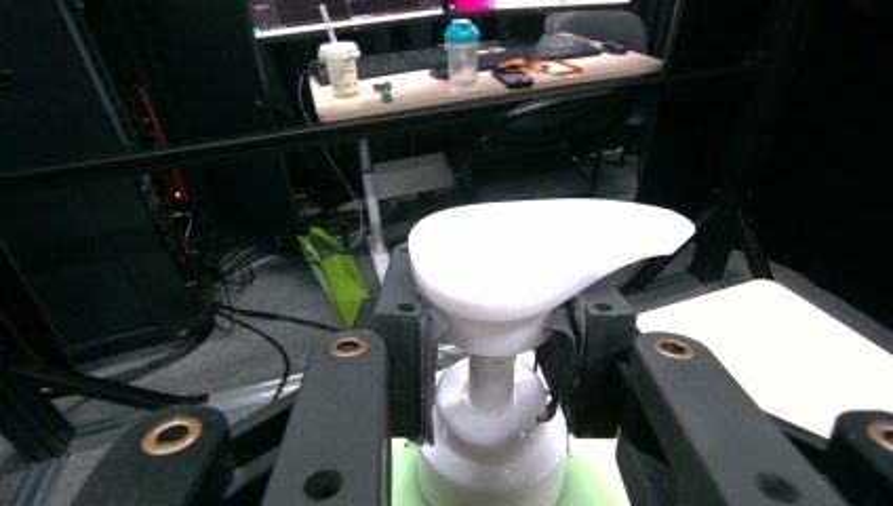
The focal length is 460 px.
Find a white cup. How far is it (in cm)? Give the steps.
Location: (340, 53)
Edges: (339, 43), (339, 98)
Apparent size = 98 - 43 = 55 px
Actual size ≈ 13.3 cm
Distance = focal length × actual size / apparent size = 460 × 13.3 / 55 = 111.2 cm
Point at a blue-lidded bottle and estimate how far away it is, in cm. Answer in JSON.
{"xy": [464, 36], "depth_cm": 113.8}
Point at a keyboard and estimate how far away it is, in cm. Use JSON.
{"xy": [557, 47], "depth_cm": 146.7}
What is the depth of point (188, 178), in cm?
177.0
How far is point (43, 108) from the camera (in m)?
1.166
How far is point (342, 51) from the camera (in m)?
1.155
